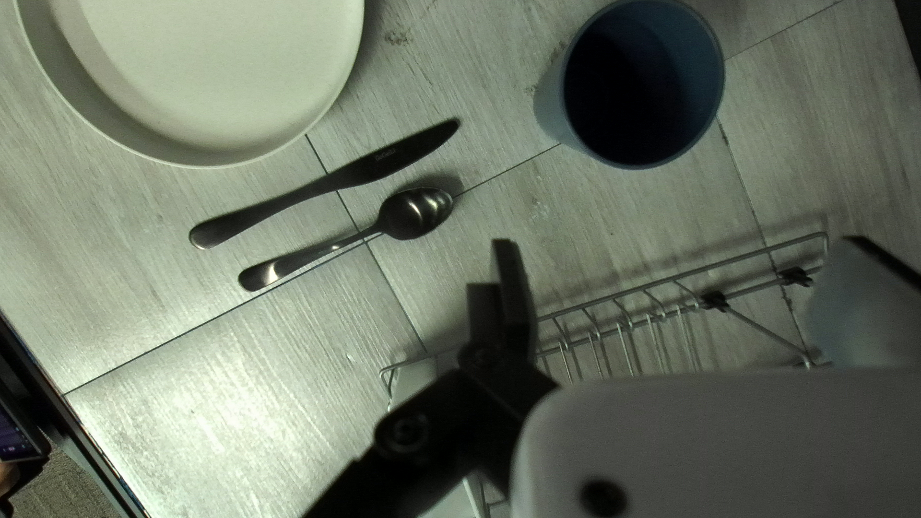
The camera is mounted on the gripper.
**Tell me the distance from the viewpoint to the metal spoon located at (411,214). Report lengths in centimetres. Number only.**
41.8

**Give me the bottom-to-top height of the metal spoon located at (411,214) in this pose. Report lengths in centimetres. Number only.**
2.1

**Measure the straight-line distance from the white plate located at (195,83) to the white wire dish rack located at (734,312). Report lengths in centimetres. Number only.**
49.1

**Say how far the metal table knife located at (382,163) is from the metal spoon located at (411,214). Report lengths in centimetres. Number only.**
4.9

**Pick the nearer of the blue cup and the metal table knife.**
blue cup

